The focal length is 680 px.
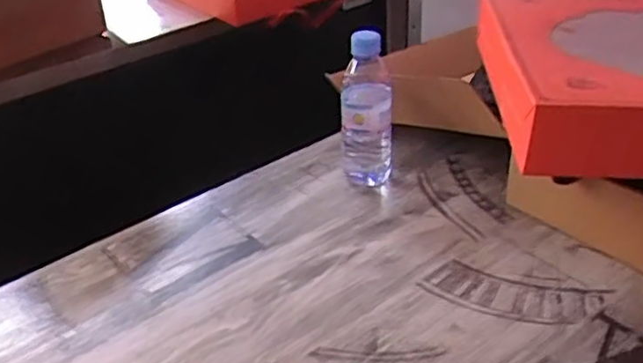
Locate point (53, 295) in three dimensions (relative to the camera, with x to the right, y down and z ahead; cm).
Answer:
(-27.3, 11.6, 68.9)

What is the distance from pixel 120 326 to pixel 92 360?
4.3cm

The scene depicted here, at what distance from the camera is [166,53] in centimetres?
106.0

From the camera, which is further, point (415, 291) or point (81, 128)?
point (81, 128)

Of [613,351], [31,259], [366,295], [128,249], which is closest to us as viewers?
[613,351]

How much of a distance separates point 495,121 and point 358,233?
8.73 inches

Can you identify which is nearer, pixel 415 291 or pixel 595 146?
pixel 595 146

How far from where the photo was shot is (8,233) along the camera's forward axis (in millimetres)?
1293

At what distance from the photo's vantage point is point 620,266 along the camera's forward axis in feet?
2.226

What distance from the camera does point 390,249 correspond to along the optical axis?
28.28 inches

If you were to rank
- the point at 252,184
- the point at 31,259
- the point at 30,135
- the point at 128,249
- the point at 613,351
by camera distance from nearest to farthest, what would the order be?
the point at 613,351 → the point at 128,249 → the point at 252,184 → the point at 30,135 → the point at 31,259

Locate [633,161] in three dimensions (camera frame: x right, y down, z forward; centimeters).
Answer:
(27.7, -1.8, 60.9)

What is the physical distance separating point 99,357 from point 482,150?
0.513m

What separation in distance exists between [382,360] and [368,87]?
325 mm

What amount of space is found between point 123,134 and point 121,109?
0.190ft

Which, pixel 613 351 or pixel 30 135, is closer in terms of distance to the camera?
pixel 613 351

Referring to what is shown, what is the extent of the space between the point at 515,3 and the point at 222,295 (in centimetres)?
48.1

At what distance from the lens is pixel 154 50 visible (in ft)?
3.553

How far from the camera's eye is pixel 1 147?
3.929ft

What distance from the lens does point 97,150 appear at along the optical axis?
123.1 cm

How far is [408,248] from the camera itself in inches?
28.17

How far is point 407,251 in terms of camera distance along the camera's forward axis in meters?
0.711

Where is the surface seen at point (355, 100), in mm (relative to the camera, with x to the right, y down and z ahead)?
(39, -91, 777)
